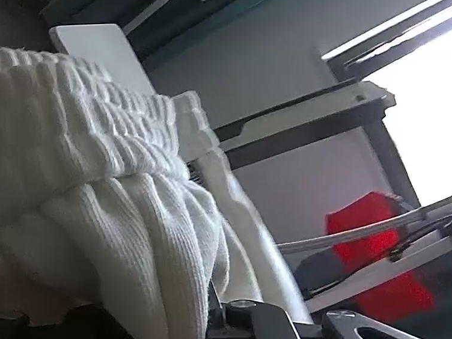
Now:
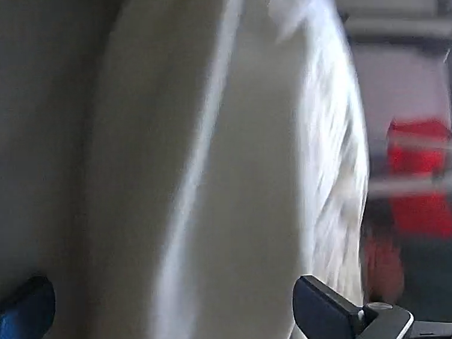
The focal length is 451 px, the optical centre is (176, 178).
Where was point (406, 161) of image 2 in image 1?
[356, 252]
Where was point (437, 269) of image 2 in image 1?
[428, 332]
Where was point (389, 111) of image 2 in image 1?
[322, 199]
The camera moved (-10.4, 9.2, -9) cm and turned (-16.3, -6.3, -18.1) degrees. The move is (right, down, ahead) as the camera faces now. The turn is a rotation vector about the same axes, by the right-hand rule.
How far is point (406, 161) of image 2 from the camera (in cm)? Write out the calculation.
Match in image 1: (356, 252)
Lens distortion: too large to triangulate
Depth by eye ≈ 119.4 cm
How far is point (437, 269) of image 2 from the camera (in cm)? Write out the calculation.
Match in image 1: (428, 332)
Lens distortion: too large to triangulate
Depth by eye ≈ 151.4 cm
